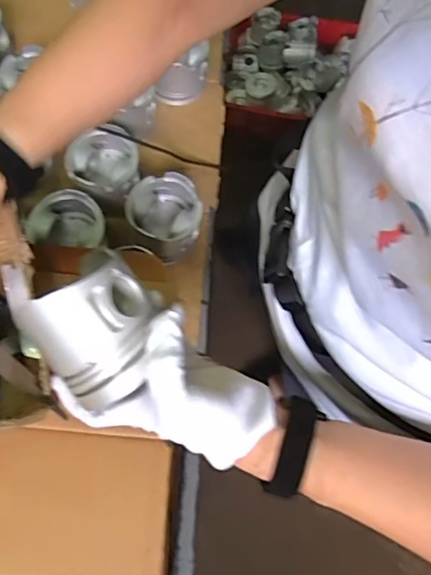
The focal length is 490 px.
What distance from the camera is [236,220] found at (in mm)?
1156

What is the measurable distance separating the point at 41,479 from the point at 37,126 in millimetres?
316

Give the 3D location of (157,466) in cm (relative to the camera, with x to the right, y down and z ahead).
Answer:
(-5.7, 15.7, 47.1)

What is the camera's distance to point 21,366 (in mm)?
421

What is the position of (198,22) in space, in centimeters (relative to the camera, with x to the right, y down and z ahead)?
(-1.3, -19.4, 32.8)

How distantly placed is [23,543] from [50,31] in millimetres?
811

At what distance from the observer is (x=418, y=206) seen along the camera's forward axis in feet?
0.796

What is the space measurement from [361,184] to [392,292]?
0.068 meters

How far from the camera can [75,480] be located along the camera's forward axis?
0.459 meters

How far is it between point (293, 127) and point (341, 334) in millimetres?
989

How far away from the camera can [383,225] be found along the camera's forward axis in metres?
0.283

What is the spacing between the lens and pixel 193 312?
646 millimetres

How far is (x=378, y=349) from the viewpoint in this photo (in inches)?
14.32

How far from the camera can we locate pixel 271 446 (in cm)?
36.5

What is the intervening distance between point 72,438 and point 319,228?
0.291 meters

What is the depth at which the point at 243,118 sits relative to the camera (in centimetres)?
128.2

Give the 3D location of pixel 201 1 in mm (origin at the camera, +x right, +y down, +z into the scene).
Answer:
(-11, -204, 316)

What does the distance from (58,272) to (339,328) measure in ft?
0.977
